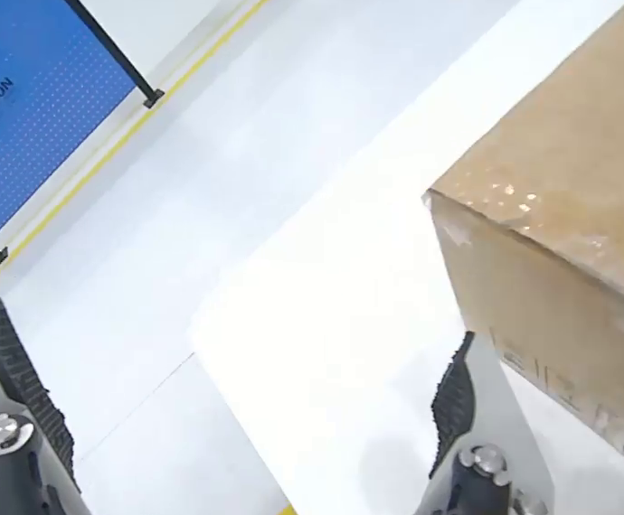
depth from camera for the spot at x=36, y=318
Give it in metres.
1.91
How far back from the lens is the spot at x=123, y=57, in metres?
2.49
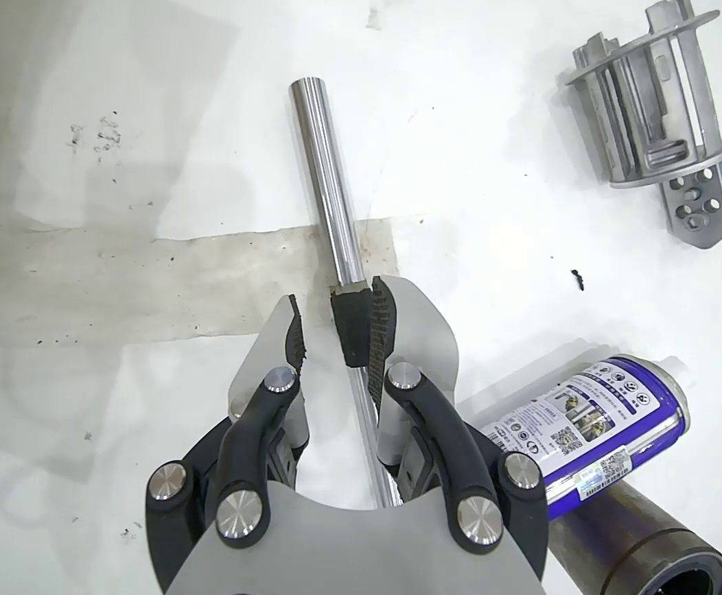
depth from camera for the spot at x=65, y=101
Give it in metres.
0.14
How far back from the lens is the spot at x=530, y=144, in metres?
0.16
